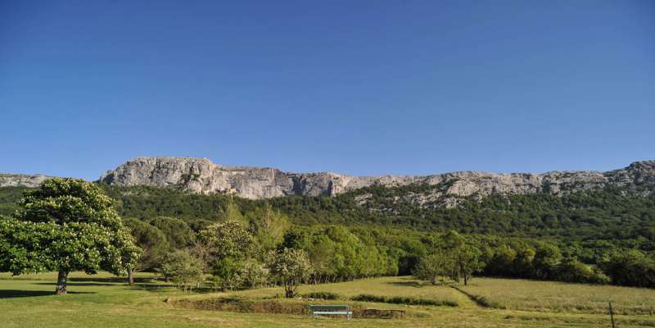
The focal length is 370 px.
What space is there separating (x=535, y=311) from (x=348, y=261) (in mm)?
43453

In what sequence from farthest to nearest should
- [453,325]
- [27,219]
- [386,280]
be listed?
[386,280] → [27,219] → [453,325]

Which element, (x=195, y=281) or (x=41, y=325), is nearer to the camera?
(x=41, y=325)

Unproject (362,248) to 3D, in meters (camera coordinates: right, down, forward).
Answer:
(7.05, 17.00, 75.50)

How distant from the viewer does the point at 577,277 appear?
62.7 meters

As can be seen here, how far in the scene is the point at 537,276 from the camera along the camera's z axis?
72.6m

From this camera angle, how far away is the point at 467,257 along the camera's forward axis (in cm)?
6338

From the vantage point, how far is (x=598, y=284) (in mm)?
55625

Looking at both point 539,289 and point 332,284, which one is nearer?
point 539,289

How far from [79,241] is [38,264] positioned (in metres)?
2.99

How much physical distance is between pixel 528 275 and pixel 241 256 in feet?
192

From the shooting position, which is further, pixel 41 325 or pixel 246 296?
pixel 246 296

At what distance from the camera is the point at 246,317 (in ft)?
75.2

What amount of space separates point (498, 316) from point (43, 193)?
38976mm

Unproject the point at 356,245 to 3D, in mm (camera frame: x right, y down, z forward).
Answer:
(5748, 16110, 73688)

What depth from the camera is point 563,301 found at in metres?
31.4

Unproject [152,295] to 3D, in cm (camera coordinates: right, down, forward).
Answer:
(-1610, 1210, 3431)

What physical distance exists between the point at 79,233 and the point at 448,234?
65.0 meters

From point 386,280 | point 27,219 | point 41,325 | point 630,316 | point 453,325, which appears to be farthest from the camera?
point 386,280

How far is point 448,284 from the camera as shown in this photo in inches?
2443

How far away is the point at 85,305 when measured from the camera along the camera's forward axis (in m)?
25.2

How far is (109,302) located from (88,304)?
241 centimetres

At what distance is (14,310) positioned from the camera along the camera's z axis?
2127 cm
